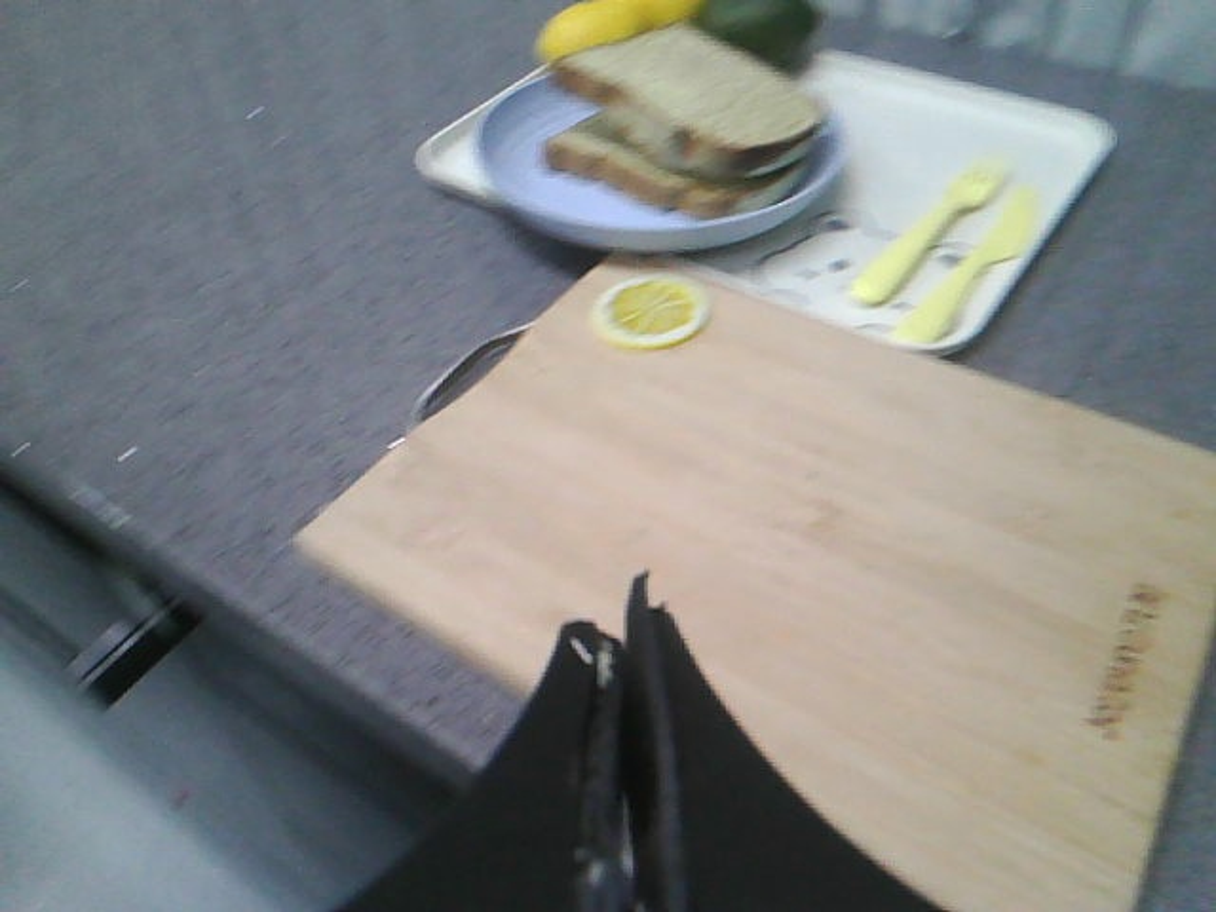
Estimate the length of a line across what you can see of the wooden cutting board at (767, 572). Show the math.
Physical size ≈ 32.3 cm
Opposite edges: (403, 446), (1185, 717)
Apparent size = √((1185 − 403)² + (717 − 446)²) = 828 px
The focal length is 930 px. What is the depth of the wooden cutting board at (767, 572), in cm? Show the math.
Depth = focal length × physical size / apparent size = 930 × 32.3 / 828 = 36.3 cm
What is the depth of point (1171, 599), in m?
0.351
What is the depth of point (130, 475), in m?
0.450
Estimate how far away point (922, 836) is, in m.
0.296
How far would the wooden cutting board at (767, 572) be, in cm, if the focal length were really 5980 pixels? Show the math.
Depth = focal length × physical size / apparent size = 5980 × 32.3 / 828 = 233.3 cm
